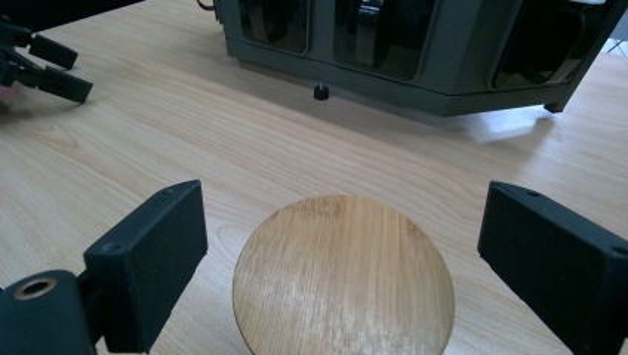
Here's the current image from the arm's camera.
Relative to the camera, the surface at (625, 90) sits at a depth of 14.3 in.
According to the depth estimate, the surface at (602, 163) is 10.8 in from the camera.
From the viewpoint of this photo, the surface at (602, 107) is 13.3 in away.
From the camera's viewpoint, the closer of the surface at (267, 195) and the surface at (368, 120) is the surface at (267, 195).
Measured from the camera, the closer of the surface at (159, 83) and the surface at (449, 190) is the surface at (449, 190).
